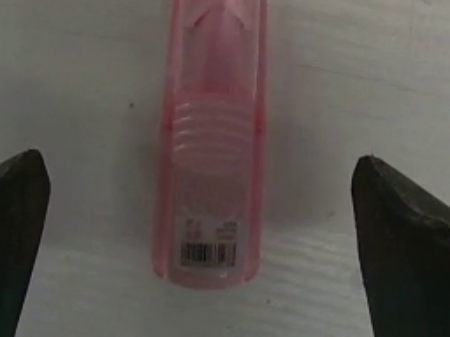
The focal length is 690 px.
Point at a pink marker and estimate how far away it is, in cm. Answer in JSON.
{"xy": [213, 121], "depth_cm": 16.0}
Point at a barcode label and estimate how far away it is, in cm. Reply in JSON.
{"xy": [197, 253], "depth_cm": 16.5}
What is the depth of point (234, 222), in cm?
16.4
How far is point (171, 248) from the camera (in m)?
0.165
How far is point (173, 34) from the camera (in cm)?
16.1
